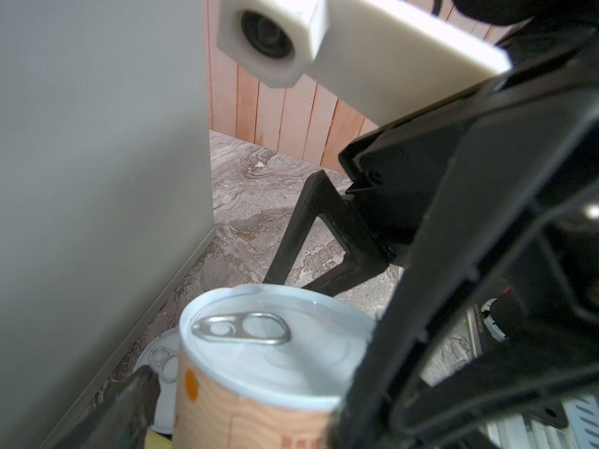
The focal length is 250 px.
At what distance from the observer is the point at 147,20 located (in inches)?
6.20

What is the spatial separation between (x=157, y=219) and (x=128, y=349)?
137mm

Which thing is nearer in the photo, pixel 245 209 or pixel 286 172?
pixel 245 209

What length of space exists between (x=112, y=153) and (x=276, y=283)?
14.1cm

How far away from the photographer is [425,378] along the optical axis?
0.301 metres

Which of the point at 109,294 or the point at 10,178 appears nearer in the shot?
the point at 10,178

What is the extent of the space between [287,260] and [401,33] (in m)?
0.097

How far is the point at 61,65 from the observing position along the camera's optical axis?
0.116 metres

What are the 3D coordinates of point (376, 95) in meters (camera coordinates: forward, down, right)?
(0.105, -0.047, 0.029)

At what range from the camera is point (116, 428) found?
62mm

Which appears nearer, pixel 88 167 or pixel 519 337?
pixel 519 337

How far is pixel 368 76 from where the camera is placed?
9.7 cm

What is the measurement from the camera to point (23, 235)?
0.120m

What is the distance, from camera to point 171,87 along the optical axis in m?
0.195

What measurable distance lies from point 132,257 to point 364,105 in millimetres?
217

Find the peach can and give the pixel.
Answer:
(260, 373)

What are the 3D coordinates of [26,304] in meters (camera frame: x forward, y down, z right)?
(0.131, 0.044, -0.164)

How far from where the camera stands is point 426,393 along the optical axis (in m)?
0.068
